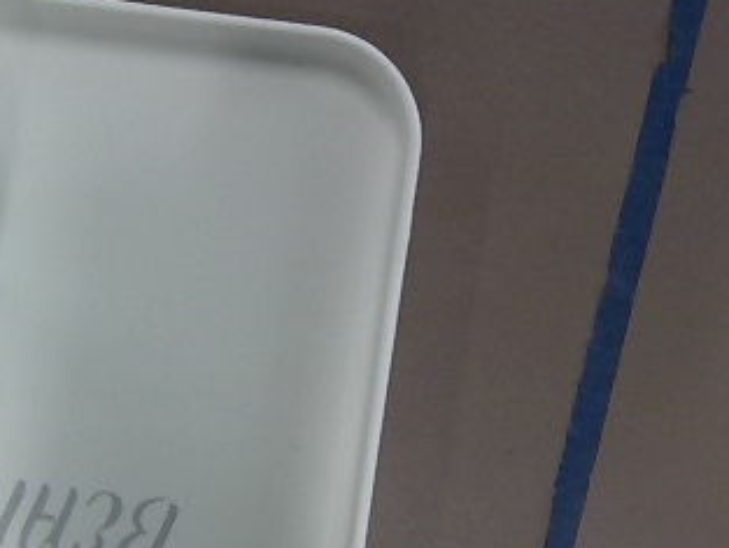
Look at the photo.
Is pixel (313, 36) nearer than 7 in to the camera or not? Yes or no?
no
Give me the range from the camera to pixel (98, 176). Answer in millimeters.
327 mm
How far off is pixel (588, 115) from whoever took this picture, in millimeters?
322 mm
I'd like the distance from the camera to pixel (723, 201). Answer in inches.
12.7 in
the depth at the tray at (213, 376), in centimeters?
33.0 cm
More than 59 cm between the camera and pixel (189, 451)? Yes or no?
no
